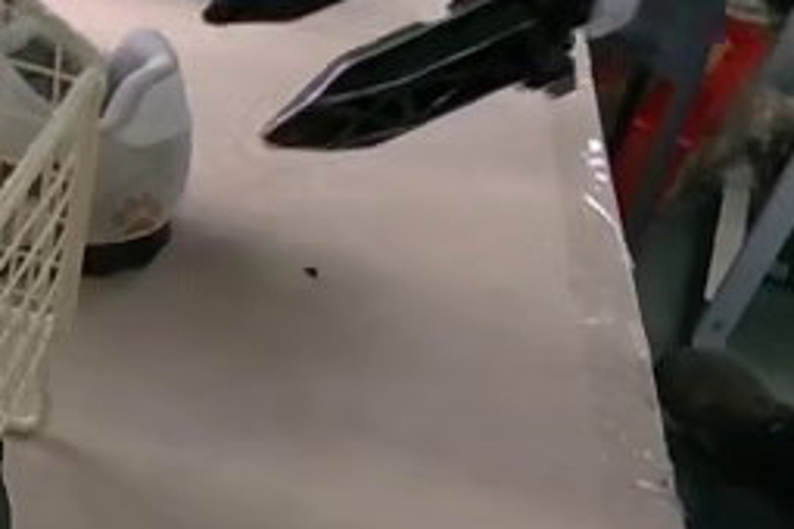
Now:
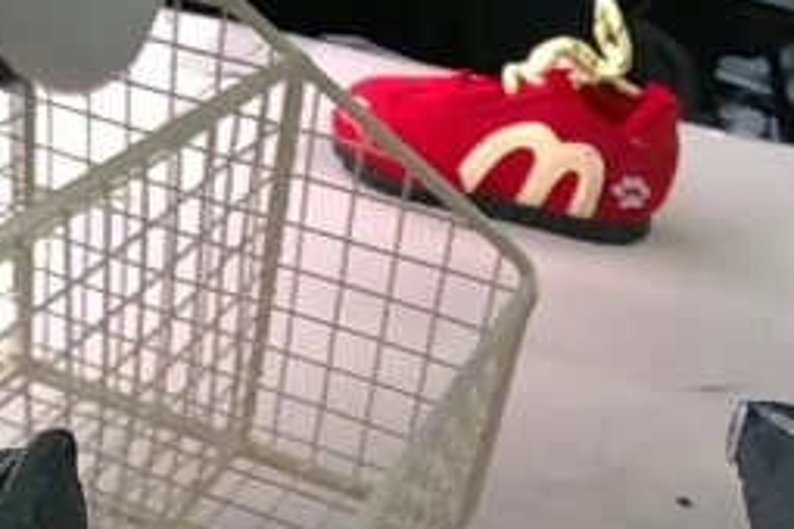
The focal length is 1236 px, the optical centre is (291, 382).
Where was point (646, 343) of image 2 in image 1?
[274, 101]
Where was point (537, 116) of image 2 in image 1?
out of view
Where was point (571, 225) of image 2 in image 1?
out of view
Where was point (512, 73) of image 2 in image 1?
out of view
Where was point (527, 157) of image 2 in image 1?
out of view
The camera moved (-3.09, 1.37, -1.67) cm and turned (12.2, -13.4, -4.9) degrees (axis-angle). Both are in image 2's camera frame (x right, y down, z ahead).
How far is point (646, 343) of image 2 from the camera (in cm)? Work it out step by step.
Same point in image 1: (274, 101)
Lens distortion: small
With the camera's turn undone = (274, 101) rotated by (-12.2, 13.4, 4.9) degrees = (578, 378)
Disparity in x = 578 - 646 = -68 px
Pixels from centre = 578 - 291 = 287 px
Depth = (focal length · move right - pixels from centre · move ahead) / disparity = (1236 · (-3.09) - 287 · (-1.67)) / (-68) = (-3819.24 - (-479.29)) / (-68) = -3339.95 / (-68) = 49.1 cm
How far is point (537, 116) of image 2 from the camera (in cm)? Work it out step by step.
Same point in image 1: out of view, so can't triangulate
Depth ≈ 56.5 cm
